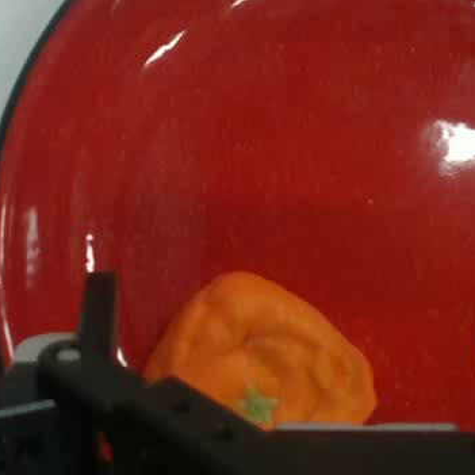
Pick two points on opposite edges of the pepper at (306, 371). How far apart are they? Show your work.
Real size ≈ 5.7 cm
Edges: (176, 315), (377, 402)
Size in pixels = √((377 − 176)² + (402 − 315)²) = 219 px
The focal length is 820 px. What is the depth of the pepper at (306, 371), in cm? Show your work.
Distance = focal length × real size / size in pixels = 820 × 5.7 / 219 = 21.3 cm
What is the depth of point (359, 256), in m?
0.26
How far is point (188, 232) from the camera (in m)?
0.26
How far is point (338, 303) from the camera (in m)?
0.25
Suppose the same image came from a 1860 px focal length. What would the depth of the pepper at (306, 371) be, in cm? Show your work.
Distance = focal length × real size / size in pixels = 1860 × 5.7 / 219 = 48.4 cm
